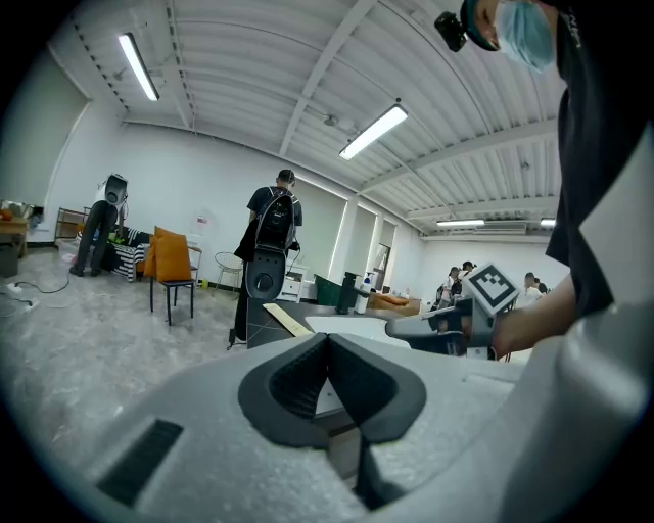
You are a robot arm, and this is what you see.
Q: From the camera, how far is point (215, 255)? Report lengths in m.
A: 2.37
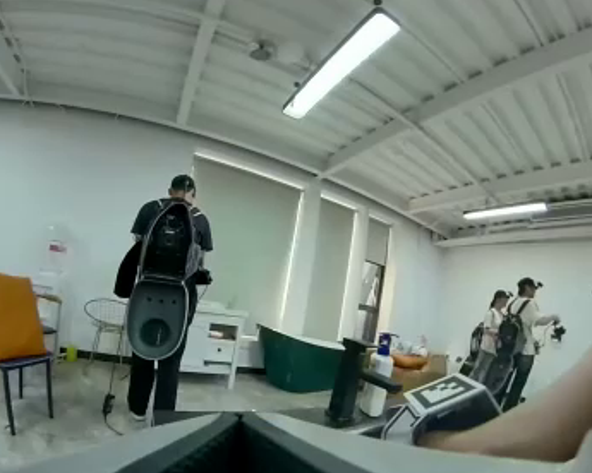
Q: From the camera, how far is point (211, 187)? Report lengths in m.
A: 3.06
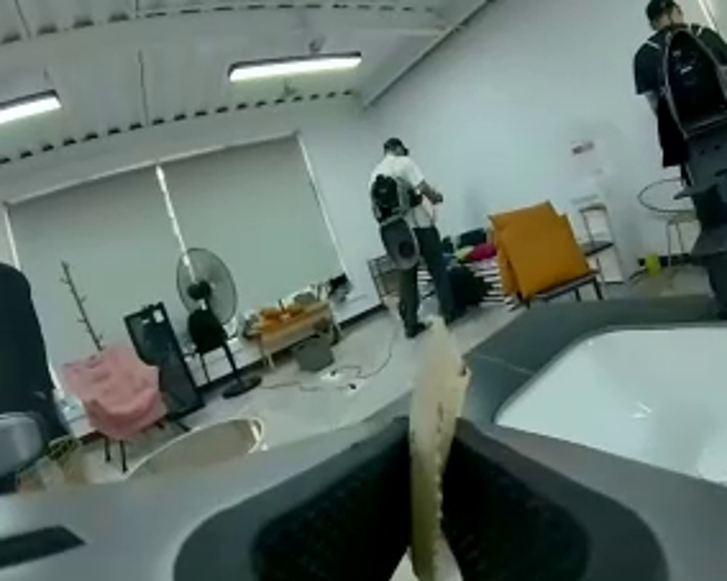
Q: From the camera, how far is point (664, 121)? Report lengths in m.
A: 1.30
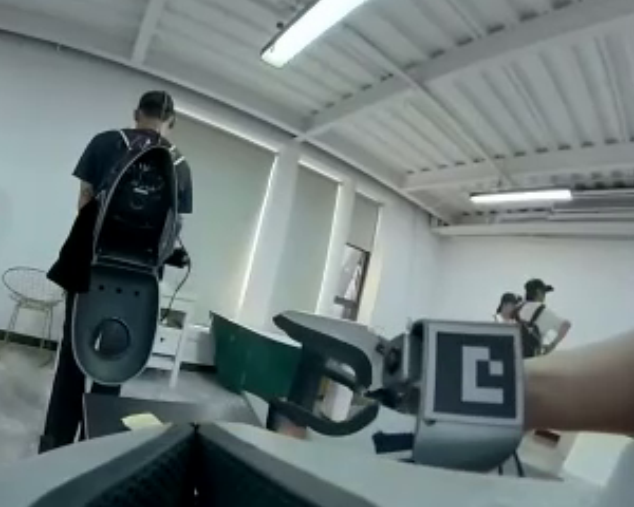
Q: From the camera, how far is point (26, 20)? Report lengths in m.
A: 1.63
